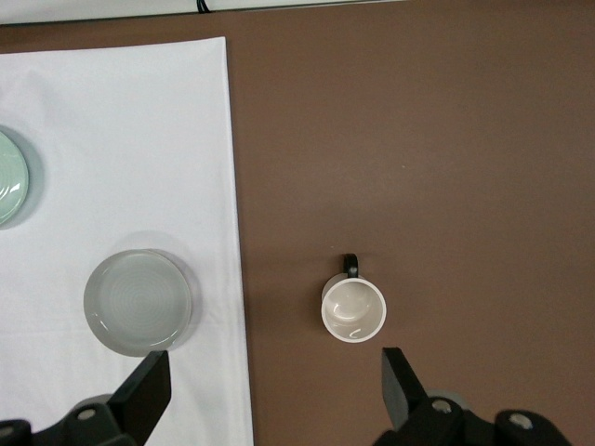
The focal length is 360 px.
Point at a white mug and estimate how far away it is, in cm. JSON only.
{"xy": [353, 309], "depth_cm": 60.1}
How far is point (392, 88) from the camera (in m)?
0.591
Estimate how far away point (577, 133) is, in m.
0.583
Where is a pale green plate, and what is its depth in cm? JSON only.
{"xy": [7, 177], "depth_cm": 60.9}
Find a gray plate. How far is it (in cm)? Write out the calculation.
Position in the image: (138, 301)
Endpoints: (84, 302), (192, 302)
Span in pixels = 192 - 84 = 108 px
Actual span ≈ 18.8 cm
Depth = focal length * actual span / span in pixels = 360 * 18.8 / 108 = 62.7 cm
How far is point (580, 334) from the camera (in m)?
0.595
